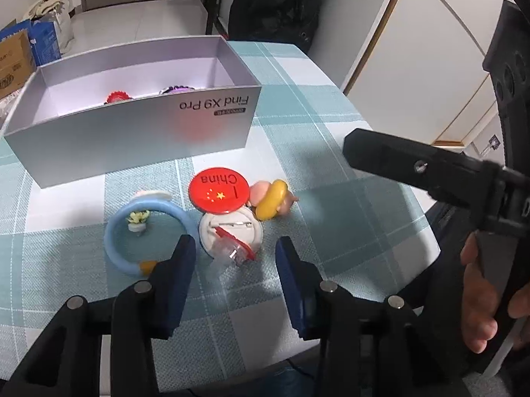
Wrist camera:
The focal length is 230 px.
To put the black bag at x=277, y=2 at the red-topped charm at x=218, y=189, which way in the frame must it move? Answer with up or down.
down

in terms of distance from the camera, is the black bag at x=277, y=2 farther or closer than the shallow grey rectangular box at x=63, y=132?
farther

With respect to the black bag at x=277, y=2, where is the red-topped charm in depth from the camera: farther or closer?
closer

For the black bag at x=277, y=2 to reach the shallow grey rectangular box at x=63, y=132, which vertical direction in the image does it need to move?
down

As the image shows it, is the black bag at x=277, y=2 left or right of the shallow grey rectangular box at x=63, y=132?
right

